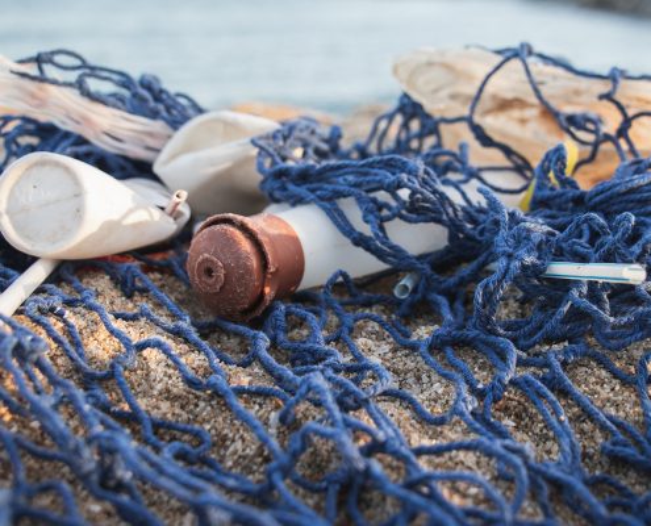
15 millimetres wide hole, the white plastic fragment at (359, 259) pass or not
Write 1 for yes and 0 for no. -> 0
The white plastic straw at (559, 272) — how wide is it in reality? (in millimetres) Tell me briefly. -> The width across the white plastic straw at (559, 272) works out to 5 millimetres.
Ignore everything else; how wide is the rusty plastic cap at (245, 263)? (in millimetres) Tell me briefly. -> The real width of the rusty plastic cap at (245, 263) is roughly 36 millimetres.
